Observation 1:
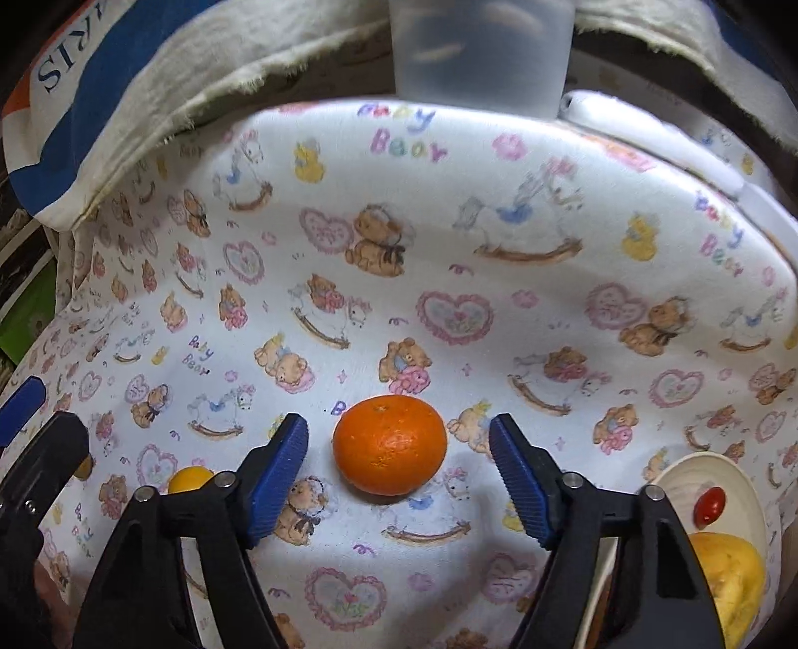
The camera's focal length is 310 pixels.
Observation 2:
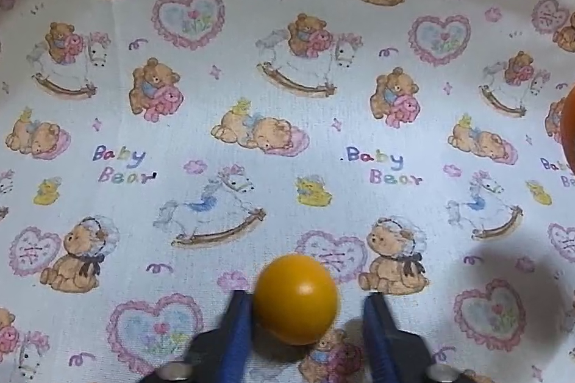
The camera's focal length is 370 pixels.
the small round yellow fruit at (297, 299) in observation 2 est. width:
28 mm
